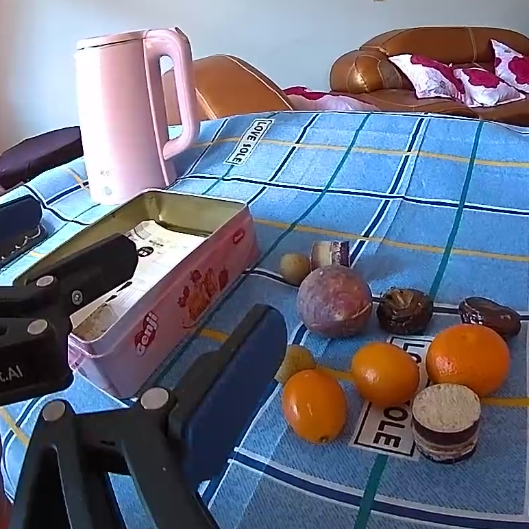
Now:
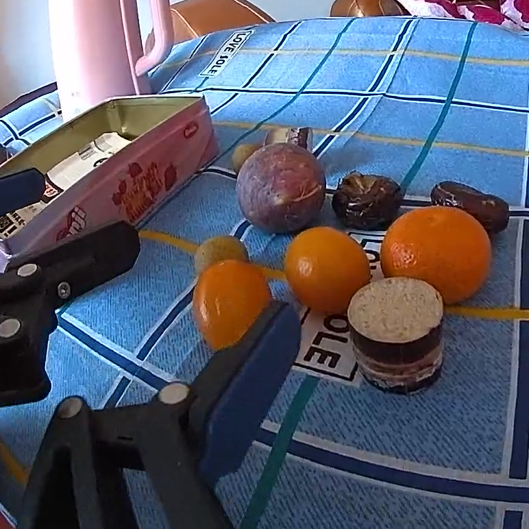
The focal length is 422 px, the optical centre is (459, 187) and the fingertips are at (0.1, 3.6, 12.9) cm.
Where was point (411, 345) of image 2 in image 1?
[461, 433]
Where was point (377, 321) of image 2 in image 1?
[435, 418]
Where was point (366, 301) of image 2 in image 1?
[425, 403]
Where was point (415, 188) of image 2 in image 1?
[442, 296]
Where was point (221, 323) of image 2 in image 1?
[314, 422]
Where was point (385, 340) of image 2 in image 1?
[442, 431]
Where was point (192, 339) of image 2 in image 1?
[278, 429]
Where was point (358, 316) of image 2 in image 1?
[421, 414]
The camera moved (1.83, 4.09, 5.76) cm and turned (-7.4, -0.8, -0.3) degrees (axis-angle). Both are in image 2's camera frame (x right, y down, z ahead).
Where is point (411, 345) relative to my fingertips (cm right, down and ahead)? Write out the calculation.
Match in image 1: (461, 433)
Lens distortion: large, but it mostly cancels out here
Without the rotation = (461, 433) rotated by (7.4, 0.8, 0.3) degrees = (466, 365)
Parallax in x = 466 − 411 = 55 px
Pixels from centre = 466 − 459 = 7 px
Depth = (focal length × move right − pixels from centre × move ahead) ÷ parallax = (422 × 1.83 − 7 × 5.76) ÷ 55 = (772.26 − 40.32) ÷ 55 = 731.94 ÷ 55 = 13.3 cm
Right of the camera ≈ -1.6 cm
Down from the camera ≈ 5.3 cm
Offset = (right, down, depth) − fingertips = (-1.6, 5.3, 13.3) − (0.1, 3.6, 12.9) = (-1.7, 1.7, 0.4) cm
Would the fingertips close on that exact spot? maybe
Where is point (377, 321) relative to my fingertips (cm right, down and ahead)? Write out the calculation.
Match in image 1: (435, 418)
Lens distortion: large, but it mostly cancels out here
Without the rotation = (435, 418) rotated by (7.4, 0.8, 0.3) degrees = (441, 351)
Parallax in x = 441 − 377 = 64 px
Pixels from centre = 441 − 459 = -18 px
Depth = (focal length × move right − pixels from centre × move ahead) ÷ parallax = (422 × 1.83 − (-18) × 5.76) ÷ 64 = (772.26 − (-103.68)) ÷ 64 = 875.94 ÷ 64 = 13.7 cm
Right of the camera ≈ -2.8 cm
Down from the camera ≈ 4.6 cm
Offset = (right, down, depth) − fingertips = (-2.8, 4.6, 13.7) − (0.1, 3.6, 12.9) = (-2.9, 1.0, 0.8) cm
Would the fingertips close on that exact spot? maybe
